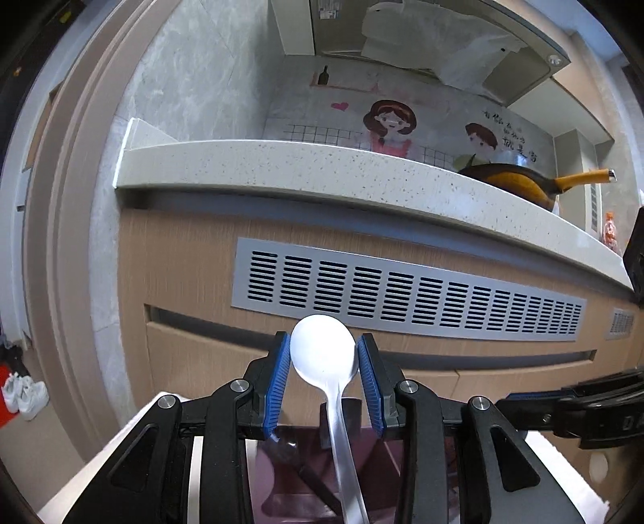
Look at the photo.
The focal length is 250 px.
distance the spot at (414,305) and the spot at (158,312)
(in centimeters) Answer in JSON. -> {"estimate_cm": 33.2}
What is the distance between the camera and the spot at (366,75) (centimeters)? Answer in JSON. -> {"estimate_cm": 73.1}
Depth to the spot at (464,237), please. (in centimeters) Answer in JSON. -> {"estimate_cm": 25.5}
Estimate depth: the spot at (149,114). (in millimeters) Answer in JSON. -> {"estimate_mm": 247}
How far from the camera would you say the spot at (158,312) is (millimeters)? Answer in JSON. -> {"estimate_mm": 285}
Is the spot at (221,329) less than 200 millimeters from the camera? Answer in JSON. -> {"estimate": false}
